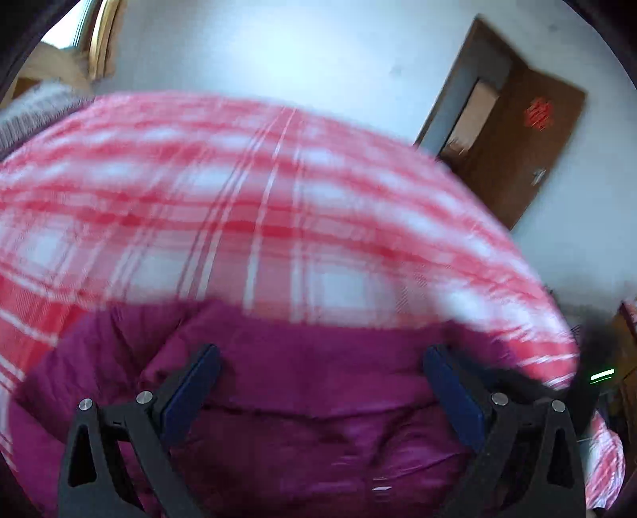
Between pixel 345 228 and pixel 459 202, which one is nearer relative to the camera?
pixel 345 228

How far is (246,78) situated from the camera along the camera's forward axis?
1.32m

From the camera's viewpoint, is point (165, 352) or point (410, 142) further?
point (410, 142)

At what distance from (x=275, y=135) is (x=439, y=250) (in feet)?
1.39

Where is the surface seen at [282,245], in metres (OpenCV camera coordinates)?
(-0.037, -0.029, 0.243)

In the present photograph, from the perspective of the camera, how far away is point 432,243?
0.36 metres

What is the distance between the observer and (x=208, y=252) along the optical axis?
0.21m

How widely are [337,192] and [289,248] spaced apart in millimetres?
164

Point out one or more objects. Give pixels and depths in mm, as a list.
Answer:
- jacket (311, 370): 165 mm
- plaid sheet (238, 199): 276 mm

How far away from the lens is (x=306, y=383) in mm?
157

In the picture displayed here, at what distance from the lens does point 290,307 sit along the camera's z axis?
0.648ft

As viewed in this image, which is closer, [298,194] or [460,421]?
[460,421]

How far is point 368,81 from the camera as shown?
143.2cm

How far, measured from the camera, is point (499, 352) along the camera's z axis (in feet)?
0.74

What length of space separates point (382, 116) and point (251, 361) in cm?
209.6

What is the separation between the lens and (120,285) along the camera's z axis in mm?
154

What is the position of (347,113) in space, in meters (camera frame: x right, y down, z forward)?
(0.215, -1.265, 1.631)

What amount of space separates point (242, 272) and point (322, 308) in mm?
75
